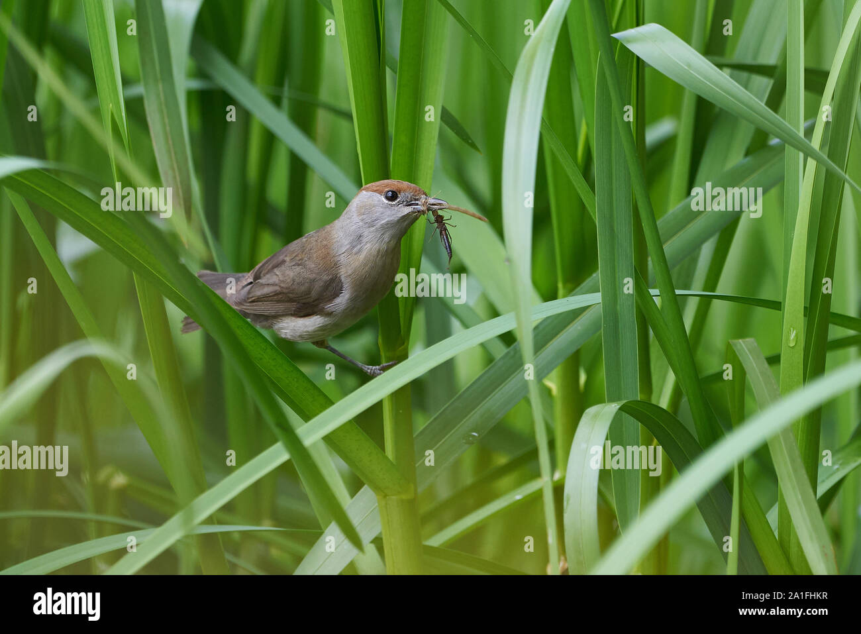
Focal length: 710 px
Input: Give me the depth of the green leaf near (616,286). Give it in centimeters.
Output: It's 28.2 cm away.
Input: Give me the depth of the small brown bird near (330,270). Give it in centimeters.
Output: It's 34.5 cm away.
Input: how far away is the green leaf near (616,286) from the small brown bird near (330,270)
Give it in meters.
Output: Estimated: 0.138 m.
